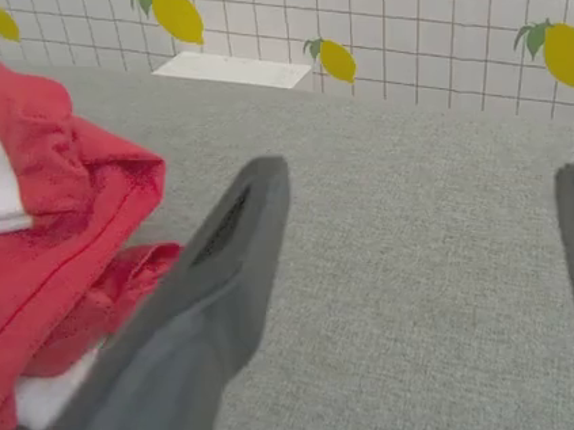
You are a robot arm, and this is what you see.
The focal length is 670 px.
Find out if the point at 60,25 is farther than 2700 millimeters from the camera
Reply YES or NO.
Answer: NO
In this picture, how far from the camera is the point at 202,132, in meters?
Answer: 0.397 meters
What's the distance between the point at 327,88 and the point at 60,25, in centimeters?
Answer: 46.3 centimeters
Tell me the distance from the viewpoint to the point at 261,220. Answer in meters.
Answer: 0.099 meters
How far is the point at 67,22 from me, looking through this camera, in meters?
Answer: 1.114 meters
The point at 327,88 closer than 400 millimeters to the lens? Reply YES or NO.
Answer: NO
